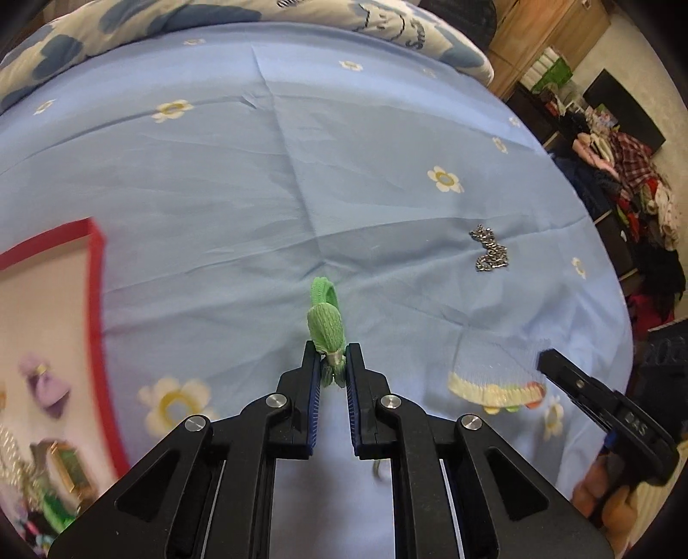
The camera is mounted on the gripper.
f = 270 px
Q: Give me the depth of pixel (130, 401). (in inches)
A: Its depth is about 4.5 in.
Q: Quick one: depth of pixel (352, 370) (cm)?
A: Approximately 10.1 cm.
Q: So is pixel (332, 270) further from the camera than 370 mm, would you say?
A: Nope.
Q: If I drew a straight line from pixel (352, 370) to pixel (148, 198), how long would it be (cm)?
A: Estimated: 19.9 cm.
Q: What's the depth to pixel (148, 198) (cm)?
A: About 16.9 cm from the camera.
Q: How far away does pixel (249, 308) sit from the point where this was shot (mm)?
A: Close to 162 mm.
